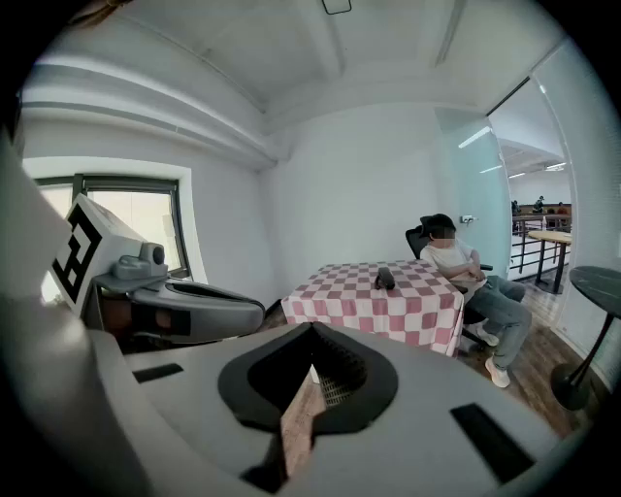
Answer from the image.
> For the desk telephone near x=385, y=279 and the pink-and-white checkered cloth near x=393, y=310, how much farther from the camera is the first? Use a full sentence.
Along the optical axis, the desk telephone near x=385, y=279 is offset behind the pink-and-white checkered cloth near x=393, y=310 by 0.114 metres.
> For the spot at x=270, y=117 and the chair near x=415, y=242, how much farther from the camera is the first? Use a full sentence.
Along the optical axis, the spot at x=270, y=117 is offset behind the chair near x=415, y=242 by 0.634 metres.
> For the spot at x=290, y=270 and the spot at x=252, y=330, how much farther from the camera is the first? Use a full sentence.
Along the optical axis, the spot at x=290, y=270 is offset behind the spot at x=252, y=330 by 1.867 metres.
> For the spot at x=390, y=253 and the spot at x=223, y=282, how much farther from the camera is the first? Use a full sentence.
Along the optical axis, the spot at x=390, y=253 is offset behind the spot at x=223, y=282 by 0.263 metres.
> Tell me the distance between the pink-and-white checkered cloth near x=393, y=310 and the desk telephone near x=385, y=279. Use a full sentence.
The segment joining the pink-and-white checkered cloth near x=393, y=310 and the desk telephone near x=385, y=279 has a length of 0.158 metres.
> What distance separates the spot at x=356, y=286 from the camera? Tell me briefly.
The spot at x=356, y=286 sits 0.723 metres from the camera.
> How far are the spot at x=223, y=282 and the chair near x=415, y=242 from each other? Use a full sentence.
The estimated distance from the chair near x=415, y=242 to the spot at x=223, y=282 is 1.765 metres.
> What's the range from the camera to the spot at x=193, y=136? Use a full sentence.
Relative to the camera, the spot at x=193, y=136 sits at a depth of 0.813 metres.
